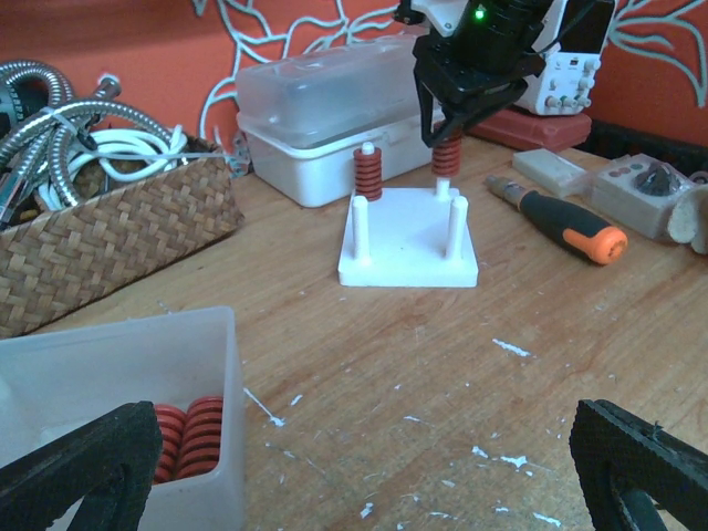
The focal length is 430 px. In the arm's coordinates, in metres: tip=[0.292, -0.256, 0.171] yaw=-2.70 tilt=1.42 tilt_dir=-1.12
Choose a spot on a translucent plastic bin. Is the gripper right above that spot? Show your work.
Translucent plastic bin: pixel (62, 378)
Going straight down, the gripper lands: below the image
Offset right in the image ≈ -0.186 m
Offset up in the image ≈ 0.114 m
Image right, in the arm's axes = (cos(yaw), sin(yaw)) = (cos(-2.70), sin(-2.70)) = (-0.904, -0.427)
Image up, in the arm's axes = (-sin(yaw), cos(yaw)) = (0.427, -0.904)
Move = offset right · image right + offset up · image up = -0.186 · (-0.904, -0.427) + 0.114 · (0.427, -0.904) = (0.217, -0.024) m
Goal = tip + move = (0.292, -0.256) + (0.217, -0.024) = (0.509, -0.280) m
Length of the move = √(0.217² + (-0.024)²) = 0.218 m
Lined up (within 0.02 m)? 0.218 ≥ 0.02, so no
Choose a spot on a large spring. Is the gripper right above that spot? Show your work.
Large spring: pixel (367, 157)
Going straight down, the gripper lands: below the image
Offset right in the image ≈ -0.001 m
Offset up in the image ≈ 0.371 m
Image right, in the arm's axes = (cos(yaw), sin(yaw)) = (cos(-2.70), sin(-2.70)) = (-0.904, -0.427)
Image up, in the arm's axes = (-sin(yaw), cos(yaw)) = (0.427, -0.904)
Move = offset right · image right + offset up · image up = -0.001 · (-0.904, -0.427) + 0.371 · (0.427, -0.904) = (0.159, -0.335) m
Goal = tip + move = (0.292, -0.256) + (0.159, -0.335) = (0.451, -0.591) m
Length of the move = √(0.159² + (-0.335)²) = 0.371 m
Lined up (within 0.02 m)? 0.371 ≥ 0.02, so no
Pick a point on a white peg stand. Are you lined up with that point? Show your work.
White peg stand: pixel (406, 238)
Going straight down, the gripper lands: below the image
Offset right in the image ≈ 0.034 m
Offset up in the image ≈ 0.296 m
Image right, in the arm's axes = (cos(yaw), sin(yaw)) = (cos(-2.70), sin(-2.70)) = (-0.904, -0.427)
Image up, in the arm's axes = (-sin(yaw), cos(yaw)) = (0.427, -0.904)
Move = offset right · image right + offset up · image up = 0.034 · (-0.904, -0.427) + 0.296 · (0.427, -0.904) = (0.096, -0.282) m
Goal = tip + move = (0.292, -0.256) + (0.096, -0.282) = (0.388, -0.538) m
Length of the move = √(0.096² + (-0.282)²) = 0.298 m
Lined up (within 0.02 m)? 0.298 ≥ 0.02, so no
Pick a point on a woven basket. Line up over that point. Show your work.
Woven basket: pixel (68, 259)
Going straight down, the gripper lands: below the image
Offset right in the image ≈ -0.237 m
Offset up in the image ≈ 0.219 m
Image right, in the arm's axes = (cos(yaw), sin(yaw)) = (cos(-2.70), sin(-2.70)) = (-0.904, -0.427)
Image up, in the arm's axes = (-sin(yaw), cos(yaw)) = (0.427, -0.904)
Move = offset right · image right + offset up · image up = -0.237 · (-0.904, -0.427) + 0.219 · (0.427, -0.904) = (0.308, -0.097) m
Goal = tip + move = (0.292, -0.256) + (0.308, -0.097) = (0.600, -0.353) m
Length of the move = √(0.308² + (-0.097)²) = 0.323 m
Lined up to begin with (within 0.02 m)? 0.323 ≥ 0.02, so no
